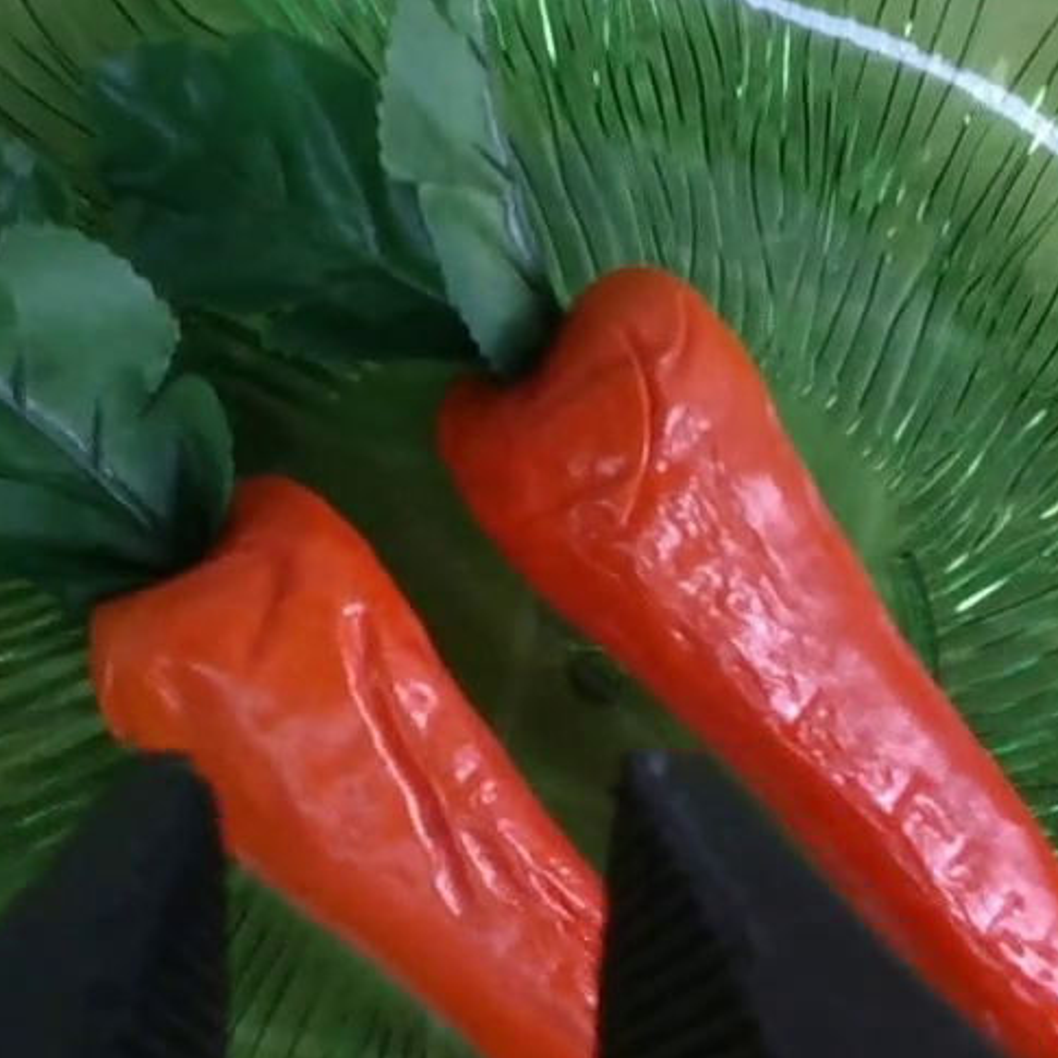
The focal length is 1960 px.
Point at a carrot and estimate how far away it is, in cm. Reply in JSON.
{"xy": [273, 679], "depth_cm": 22.3}
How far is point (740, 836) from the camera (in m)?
0.103
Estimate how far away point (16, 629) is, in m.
0.250
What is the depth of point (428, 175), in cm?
23.2
